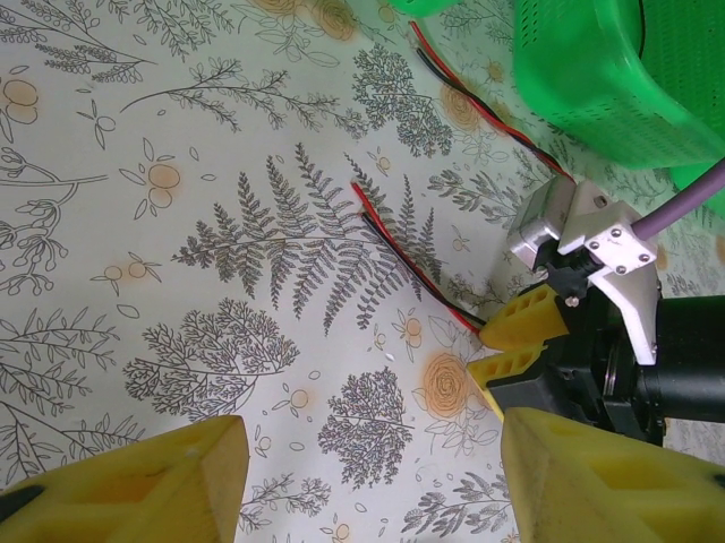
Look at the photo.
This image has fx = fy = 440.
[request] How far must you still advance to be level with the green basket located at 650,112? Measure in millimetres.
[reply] 236
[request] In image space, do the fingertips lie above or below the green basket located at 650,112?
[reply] below
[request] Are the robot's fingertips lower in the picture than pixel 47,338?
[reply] yes
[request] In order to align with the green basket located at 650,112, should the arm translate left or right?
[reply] right
